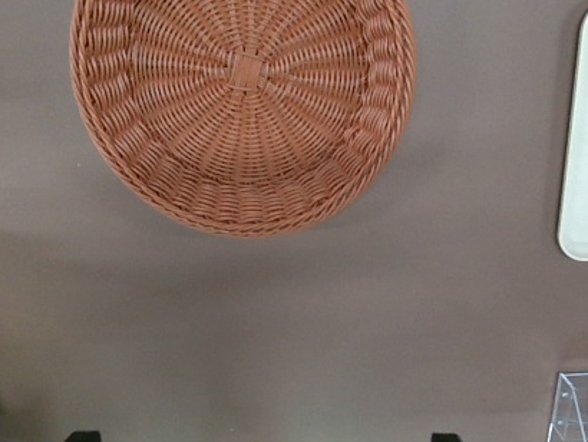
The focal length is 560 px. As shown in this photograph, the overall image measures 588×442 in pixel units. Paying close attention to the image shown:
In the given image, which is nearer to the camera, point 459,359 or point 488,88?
point 488,88

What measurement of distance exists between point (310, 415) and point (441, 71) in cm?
41.9

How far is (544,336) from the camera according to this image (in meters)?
0.631

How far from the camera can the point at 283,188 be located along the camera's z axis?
550 millimetres

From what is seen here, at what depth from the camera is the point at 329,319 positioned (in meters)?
0.623

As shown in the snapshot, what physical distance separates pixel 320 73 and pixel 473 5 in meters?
0.154

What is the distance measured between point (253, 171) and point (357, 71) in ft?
0.450

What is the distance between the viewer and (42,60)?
536mm

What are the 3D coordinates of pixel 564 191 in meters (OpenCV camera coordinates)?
(0.281, -0.030, 0.569)

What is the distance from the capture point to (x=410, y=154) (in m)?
0.563

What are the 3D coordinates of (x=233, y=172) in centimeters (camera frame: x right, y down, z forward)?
(-5.9, -4.6, 55.5)

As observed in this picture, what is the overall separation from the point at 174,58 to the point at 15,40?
0.485ft

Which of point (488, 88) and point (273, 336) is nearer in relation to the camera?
point (488, 88)

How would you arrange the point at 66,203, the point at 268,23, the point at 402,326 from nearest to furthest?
1. the point at 268,23
2. the point at 66,203
3. the point at 402,326

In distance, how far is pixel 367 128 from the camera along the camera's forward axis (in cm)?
51.9

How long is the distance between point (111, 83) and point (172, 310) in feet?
0.814

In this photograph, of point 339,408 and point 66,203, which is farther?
point 339,408

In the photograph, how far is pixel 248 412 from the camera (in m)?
0.664

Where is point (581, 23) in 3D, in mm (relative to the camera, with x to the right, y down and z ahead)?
(269, -184, 523)

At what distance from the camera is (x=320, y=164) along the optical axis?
54.5 centimetres

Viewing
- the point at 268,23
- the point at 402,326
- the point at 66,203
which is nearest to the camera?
the point at 268,23

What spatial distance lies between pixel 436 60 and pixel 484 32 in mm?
50

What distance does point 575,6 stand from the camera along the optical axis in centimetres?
51.9
